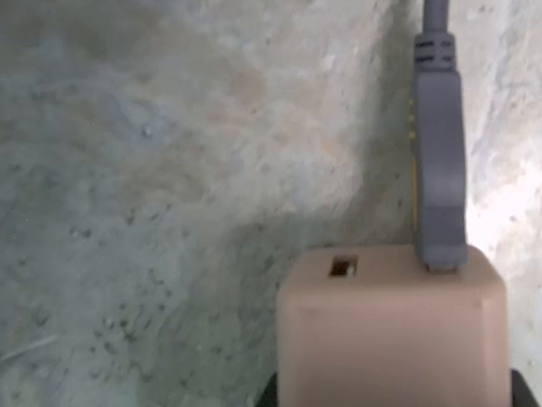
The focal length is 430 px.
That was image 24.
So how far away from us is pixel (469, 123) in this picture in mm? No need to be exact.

87 millimeters

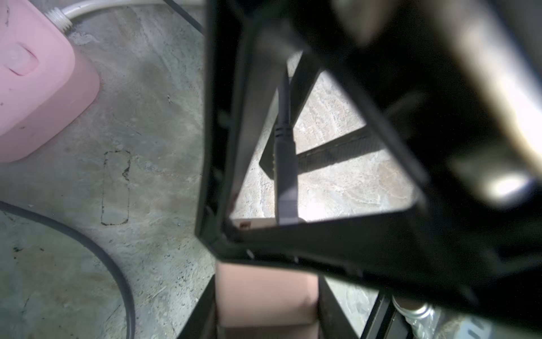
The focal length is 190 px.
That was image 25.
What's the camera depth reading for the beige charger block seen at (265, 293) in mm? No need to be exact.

73 millimeters

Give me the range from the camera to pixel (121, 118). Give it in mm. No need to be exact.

156 millimeters

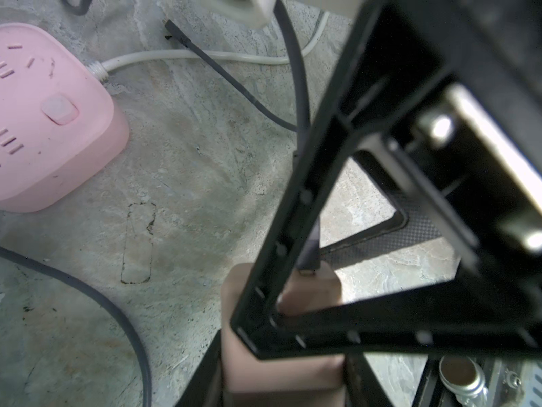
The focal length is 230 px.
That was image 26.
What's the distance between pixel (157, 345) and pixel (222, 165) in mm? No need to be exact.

130 millimeters

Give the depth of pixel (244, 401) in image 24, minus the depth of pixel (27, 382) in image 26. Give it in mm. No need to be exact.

-34 millimeters

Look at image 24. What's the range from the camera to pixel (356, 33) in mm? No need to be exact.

87 millimeters

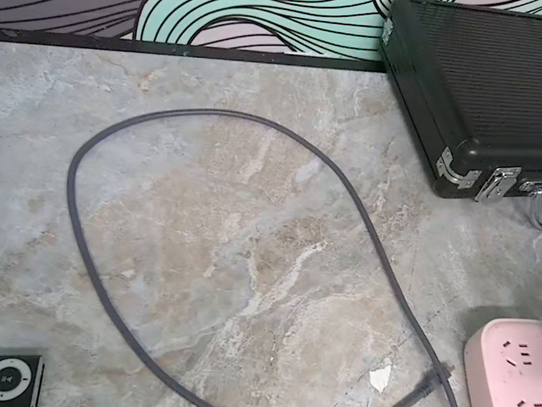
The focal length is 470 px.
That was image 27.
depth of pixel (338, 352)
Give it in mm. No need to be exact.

328 millimeters

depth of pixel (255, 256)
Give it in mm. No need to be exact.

365 millimeters

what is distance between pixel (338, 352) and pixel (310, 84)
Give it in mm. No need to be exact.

265 millimeters

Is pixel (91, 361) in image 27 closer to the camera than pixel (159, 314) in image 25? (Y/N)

N

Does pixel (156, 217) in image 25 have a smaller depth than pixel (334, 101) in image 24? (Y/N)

N

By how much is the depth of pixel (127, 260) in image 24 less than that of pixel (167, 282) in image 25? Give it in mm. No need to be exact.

44 millimeters

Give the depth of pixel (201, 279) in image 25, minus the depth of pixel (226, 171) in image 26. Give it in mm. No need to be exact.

-39 millimeters

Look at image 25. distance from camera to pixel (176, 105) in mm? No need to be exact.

166 millimeters

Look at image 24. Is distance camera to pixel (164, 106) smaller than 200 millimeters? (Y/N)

Y

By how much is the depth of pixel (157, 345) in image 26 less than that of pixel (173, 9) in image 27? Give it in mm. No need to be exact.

337 millimeters

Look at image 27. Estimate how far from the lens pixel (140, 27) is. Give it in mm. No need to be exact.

499 millimeters

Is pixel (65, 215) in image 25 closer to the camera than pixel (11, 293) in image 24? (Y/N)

N

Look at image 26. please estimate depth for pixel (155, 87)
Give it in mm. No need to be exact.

200 millimeters

